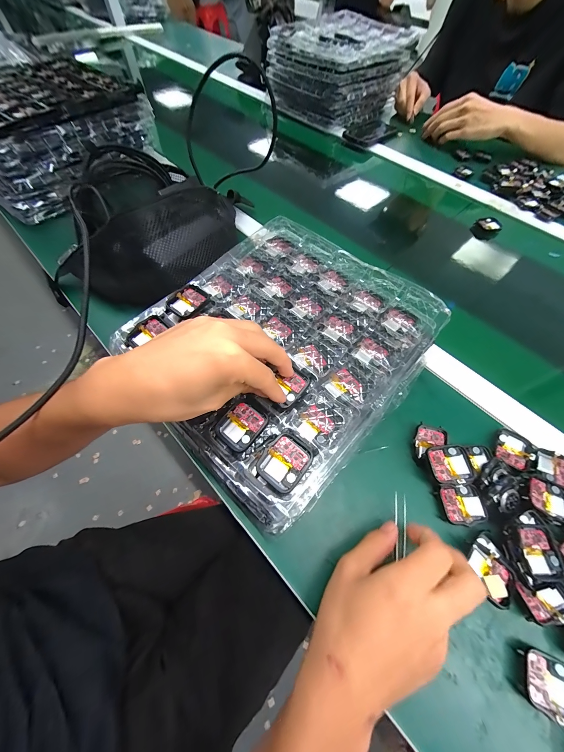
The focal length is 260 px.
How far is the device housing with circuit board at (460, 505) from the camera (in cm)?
26.9
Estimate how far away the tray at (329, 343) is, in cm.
29.7
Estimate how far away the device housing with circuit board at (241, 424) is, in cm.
24.3
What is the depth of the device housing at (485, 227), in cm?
52.1
